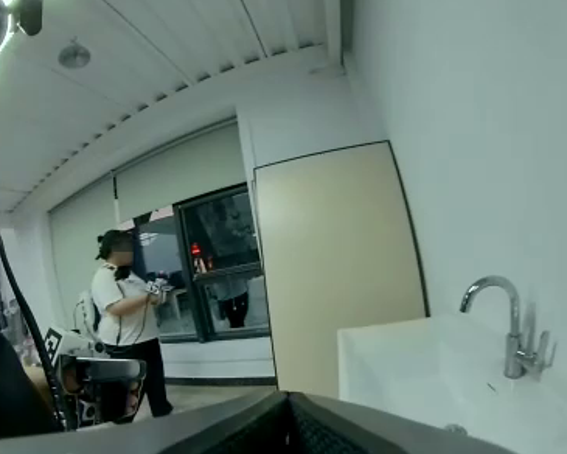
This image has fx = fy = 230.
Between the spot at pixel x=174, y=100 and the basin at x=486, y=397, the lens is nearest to the basin at x=486, y=397.
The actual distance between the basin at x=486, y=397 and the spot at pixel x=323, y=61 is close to 2.49 metres.
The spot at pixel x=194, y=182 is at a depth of 2.43 metres.
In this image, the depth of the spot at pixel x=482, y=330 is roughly 0.59 metres.
